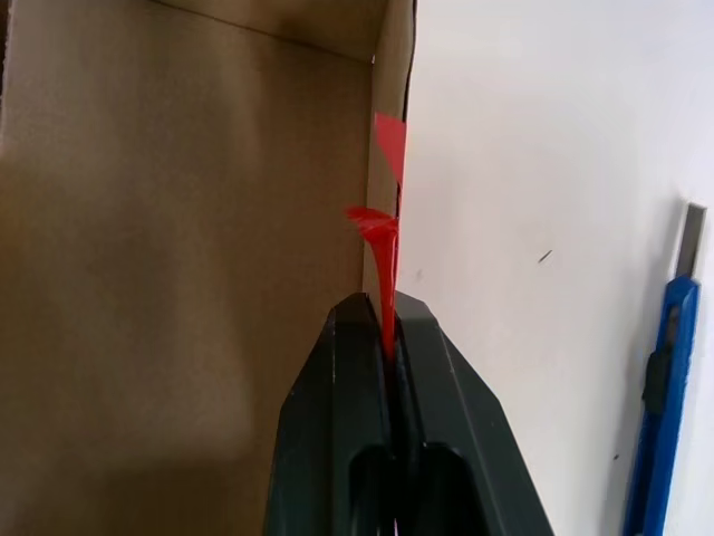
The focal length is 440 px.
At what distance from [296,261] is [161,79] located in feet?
0.216

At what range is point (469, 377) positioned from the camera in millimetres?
66

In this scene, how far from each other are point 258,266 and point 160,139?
0.153 ft

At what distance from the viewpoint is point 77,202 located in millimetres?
121

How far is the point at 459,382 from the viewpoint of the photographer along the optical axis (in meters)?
0.065

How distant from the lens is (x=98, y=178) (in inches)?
4.81

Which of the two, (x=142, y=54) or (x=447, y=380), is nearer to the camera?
(x=447, y=380)

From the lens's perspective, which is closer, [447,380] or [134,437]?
[447,380]

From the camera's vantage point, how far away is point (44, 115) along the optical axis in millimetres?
119

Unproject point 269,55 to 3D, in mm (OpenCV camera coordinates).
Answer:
(-24, -64, 134)

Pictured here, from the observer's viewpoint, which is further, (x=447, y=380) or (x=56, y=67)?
(x=56, y=67)

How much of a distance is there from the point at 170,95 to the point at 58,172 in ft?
0.123

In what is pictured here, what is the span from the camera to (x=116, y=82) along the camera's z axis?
0.124 m

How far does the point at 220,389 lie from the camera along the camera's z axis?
4.84 inches

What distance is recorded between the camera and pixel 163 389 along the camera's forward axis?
4.75 inches

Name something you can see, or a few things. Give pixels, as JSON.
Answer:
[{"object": "blue cutter", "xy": [664, 402]}]

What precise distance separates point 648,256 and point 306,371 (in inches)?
6.75

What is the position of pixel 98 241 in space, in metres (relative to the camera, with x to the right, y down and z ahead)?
(-0.070, -0.007, 0.122)
